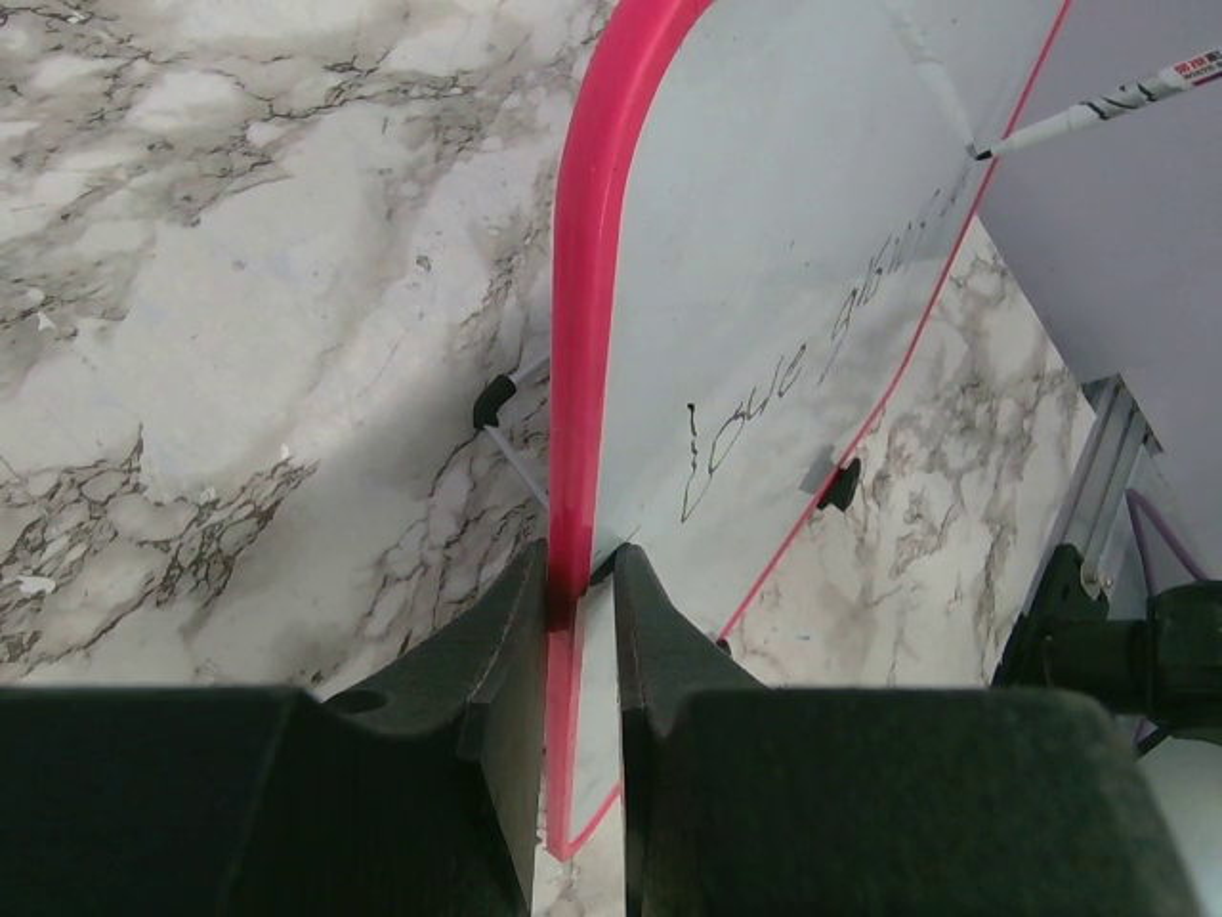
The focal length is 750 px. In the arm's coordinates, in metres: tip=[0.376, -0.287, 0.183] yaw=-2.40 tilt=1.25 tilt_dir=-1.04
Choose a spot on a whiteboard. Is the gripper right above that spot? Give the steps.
Whiteboard: at (770, 176)
Spot straight below the gripper: (364, 630)
Offset right in the image: about -0.001 m
Offset up in the image: about 0.052 m
Image right, in the arm's axes = (cos(yaw), sin(yaw)) = (cos(-2.40), sin(-2.40)) = (-0.737, -0.675)
Image up, in the arm's axes = (-sin(yaw), cos(yaw)) = (0.675, -0.737)
Move = offset right * image right + offset up * image up = -0.001 * (-0.737, -0.675) + 0.052 * (0.675, -0.737) = (0.036, -0.038) m
Target = tip + move = (0.376, -0.287) + (0.036, -0.038) = (0.412, -0.325) m
Distance to move = sqrt(0.036^2 + (-0.038)^2) = 0.052 m
Lined up (within 0.02 m)? 0.052 >= 0.02, so no
